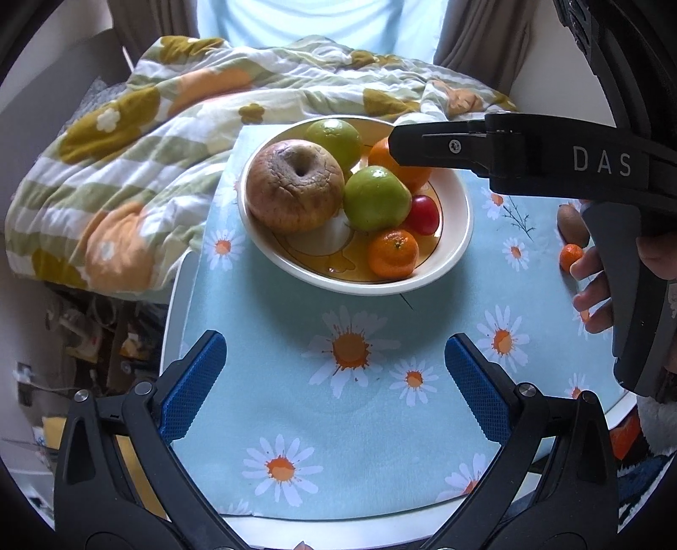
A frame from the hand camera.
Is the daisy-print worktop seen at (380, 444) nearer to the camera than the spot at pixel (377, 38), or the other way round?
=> the daisy-print worktop seen at (380, 444)
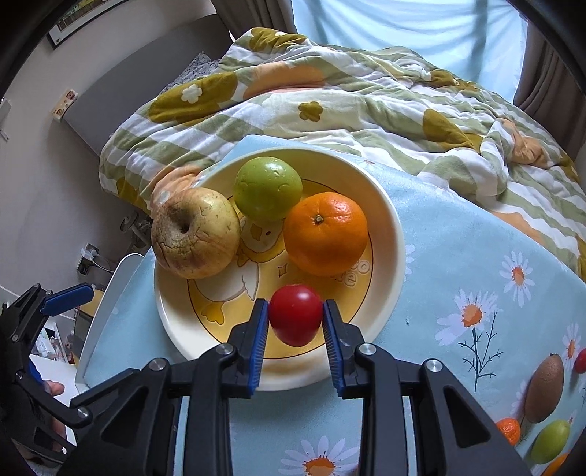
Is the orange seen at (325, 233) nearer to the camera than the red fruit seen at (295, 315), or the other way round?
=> the red fruit
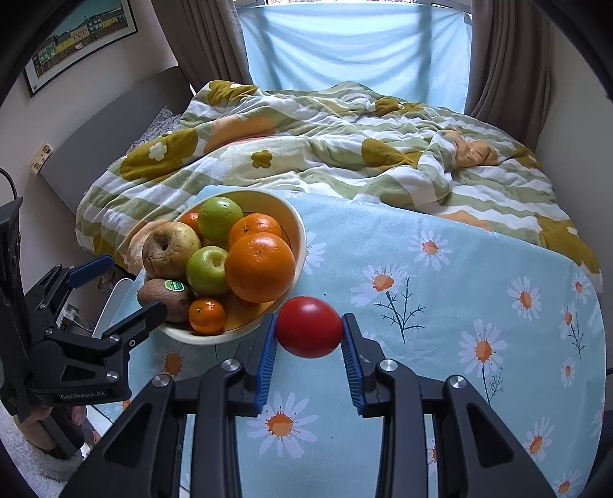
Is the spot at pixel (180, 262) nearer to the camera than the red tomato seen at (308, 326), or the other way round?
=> the red tomato seen at (308, 326)
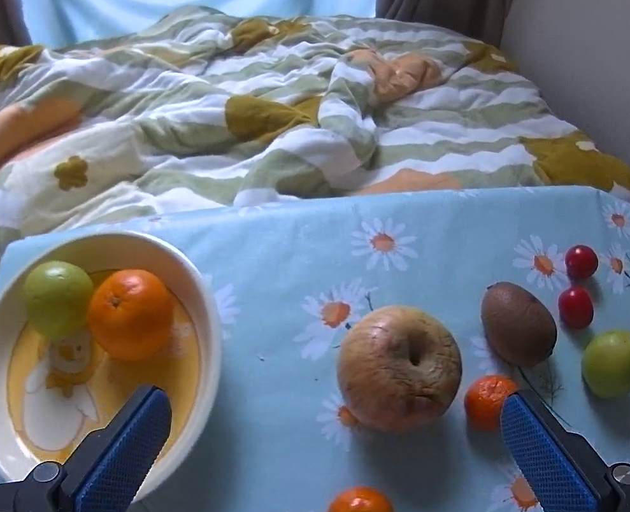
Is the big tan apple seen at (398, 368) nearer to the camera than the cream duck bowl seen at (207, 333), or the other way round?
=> the big tan apple
